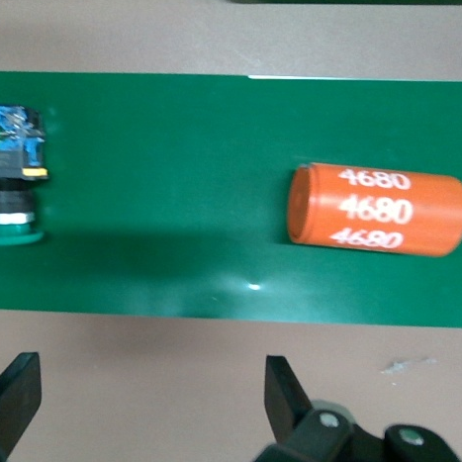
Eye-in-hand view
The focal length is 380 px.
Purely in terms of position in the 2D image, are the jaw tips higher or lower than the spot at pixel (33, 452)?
Higher.
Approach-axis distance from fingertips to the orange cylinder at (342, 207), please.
About 38 millimetres.
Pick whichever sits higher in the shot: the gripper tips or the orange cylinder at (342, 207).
The orange cylinder at (342, 207).
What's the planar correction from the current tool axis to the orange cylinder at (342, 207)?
Right by 93 millimetres, then up by 65 millimetres.
